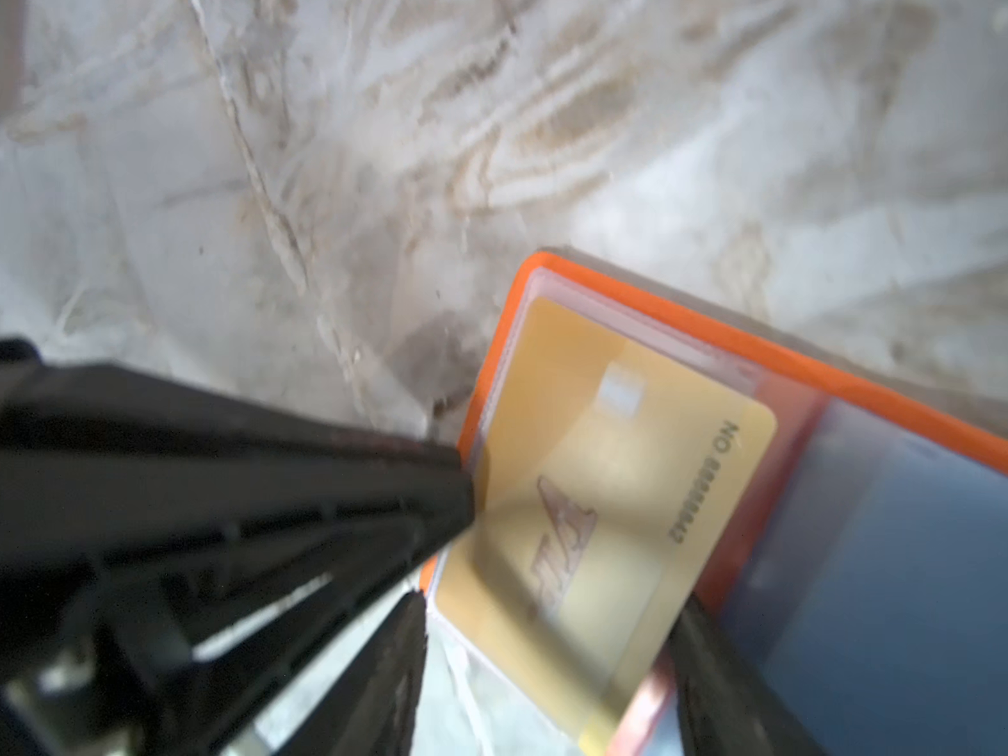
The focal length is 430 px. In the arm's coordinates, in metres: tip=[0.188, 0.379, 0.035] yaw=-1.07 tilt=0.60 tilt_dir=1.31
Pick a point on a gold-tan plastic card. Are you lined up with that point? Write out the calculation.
Gold-tan plastic card: at (607, 519)
Where the gripper would land if lowered vertically: (553, 603)
Gap right in the image ≈ 0.012 m
Gap up in the image ≈ 0.021 m
Image right, in the arm's axes = (cos(yaw), sin(yaw)) = (cos(-1.07), sin(-1.07)) = (0.480, -0.877)
Image up, in the arm's axes = (-sin(yaw), cos(yaw)) = (0.877, 0.480)
Move = gap right × image right + gap up × image up = 0.012 × (0.480, -0.877) + 0.021 × (0.877, 0.480) = (0.024, 0.000) m
New position = tip + move = (0.188, 0.379) + (0.024, 0.000) = (0.212, 0.379) m
Distance to move = √(0.024² + 0.000²) = 0.024 m
Lined up (within 0.02 m)? 0.024 ≥ 0.02, so no
